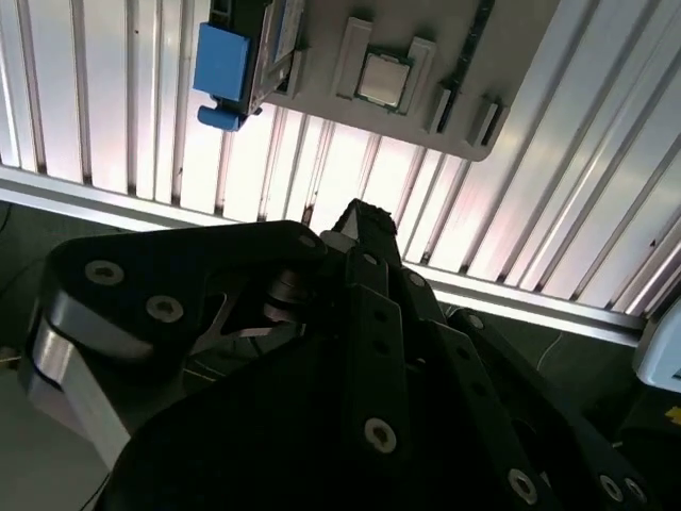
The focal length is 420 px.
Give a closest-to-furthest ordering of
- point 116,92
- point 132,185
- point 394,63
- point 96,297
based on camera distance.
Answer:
point 96,297, point 394,63, point 116,92, point 132,185

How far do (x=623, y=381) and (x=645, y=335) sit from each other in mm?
1188

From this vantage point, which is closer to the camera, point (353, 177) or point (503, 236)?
point (353, 177)

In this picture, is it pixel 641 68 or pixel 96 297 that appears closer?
pixel 96 297

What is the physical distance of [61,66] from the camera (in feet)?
1.082

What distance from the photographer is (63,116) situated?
350 millimetres

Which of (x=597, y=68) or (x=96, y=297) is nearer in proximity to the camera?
(x=96, y=297)

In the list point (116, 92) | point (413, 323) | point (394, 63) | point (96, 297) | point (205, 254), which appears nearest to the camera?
point (96, 297)

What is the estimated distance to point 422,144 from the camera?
0.343m

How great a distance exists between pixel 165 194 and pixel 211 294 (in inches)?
12.82

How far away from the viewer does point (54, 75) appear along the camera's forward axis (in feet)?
1.093

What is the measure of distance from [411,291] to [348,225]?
4.5 cm

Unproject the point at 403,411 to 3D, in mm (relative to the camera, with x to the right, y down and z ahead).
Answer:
(11, 27, 71)

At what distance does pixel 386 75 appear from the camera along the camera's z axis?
30.8cm

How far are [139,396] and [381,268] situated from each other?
72mm

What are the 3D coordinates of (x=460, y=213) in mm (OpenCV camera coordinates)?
(110, -36, 383)

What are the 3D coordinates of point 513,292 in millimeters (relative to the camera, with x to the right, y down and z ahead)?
(176, 39, 424)

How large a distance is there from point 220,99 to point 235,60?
0.019 meters

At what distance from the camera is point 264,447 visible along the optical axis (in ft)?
0.203

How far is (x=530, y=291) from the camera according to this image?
0.424 meters

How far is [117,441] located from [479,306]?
411 millimetres

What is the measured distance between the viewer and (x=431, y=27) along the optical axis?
11.77 inches

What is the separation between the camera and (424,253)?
41.0 cm
